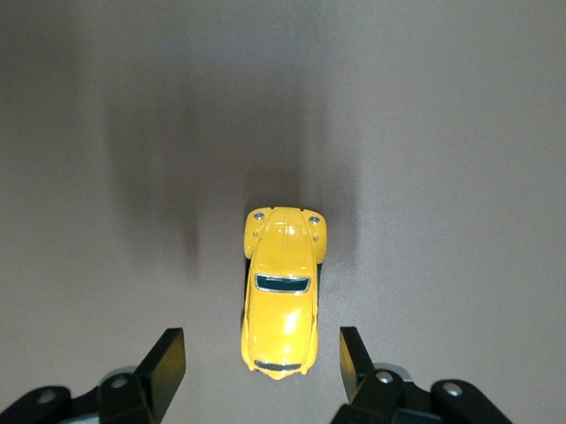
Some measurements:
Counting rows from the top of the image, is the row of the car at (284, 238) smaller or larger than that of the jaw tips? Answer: Smaller
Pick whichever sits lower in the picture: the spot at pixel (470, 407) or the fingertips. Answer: The spot at pixel (470, 407)
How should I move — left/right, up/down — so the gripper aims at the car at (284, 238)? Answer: 11 millimeters right and 46 millimeters up
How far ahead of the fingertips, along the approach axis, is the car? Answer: About 13 millimeters
